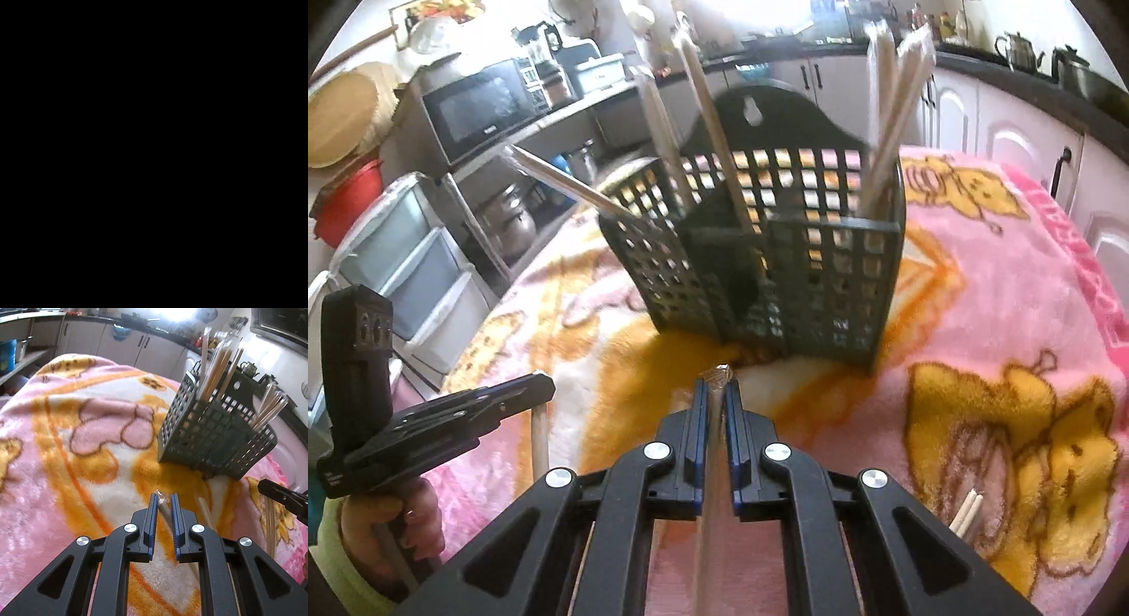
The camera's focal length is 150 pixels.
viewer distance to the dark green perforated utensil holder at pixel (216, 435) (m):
0.195
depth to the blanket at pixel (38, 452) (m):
0.157
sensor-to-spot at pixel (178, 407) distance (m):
0.197
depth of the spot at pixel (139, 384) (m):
0.387
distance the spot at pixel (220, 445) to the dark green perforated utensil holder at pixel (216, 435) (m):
0.021
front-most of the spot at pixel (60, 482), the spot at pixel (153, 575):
spot at pixel (153, 575)
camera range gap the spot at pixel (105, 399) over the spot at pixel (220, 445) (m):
0.069
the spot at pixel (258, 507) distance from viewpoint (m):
0.244
